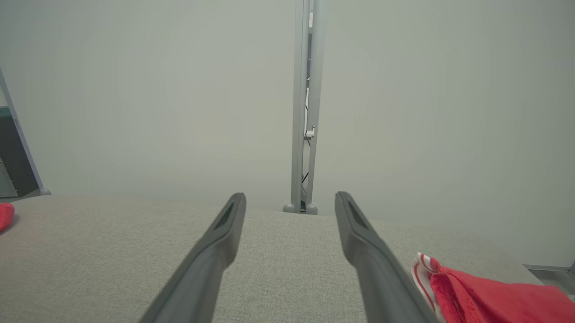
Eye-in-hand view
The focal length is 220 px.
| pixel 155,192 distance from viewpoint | 77.0 centimetres |
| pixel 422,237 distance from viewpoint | 37.8 centimetres |
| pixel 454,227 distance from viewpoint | 68.8 centimetres |
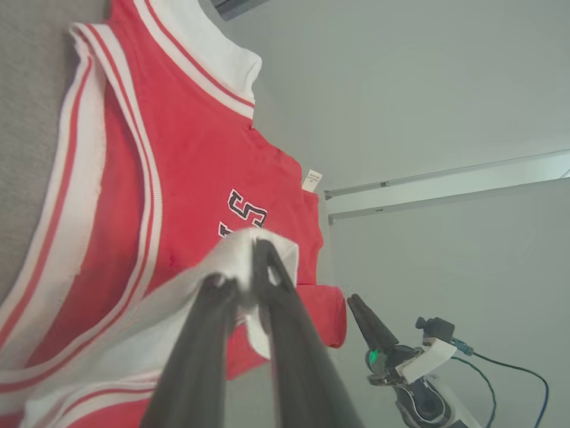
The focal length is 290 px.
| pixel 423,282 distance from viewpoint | 110.9 centimetres |
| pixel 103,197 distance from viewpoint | 13.7 centimetres |
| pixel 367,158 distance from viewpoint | 117.5 centimetres |
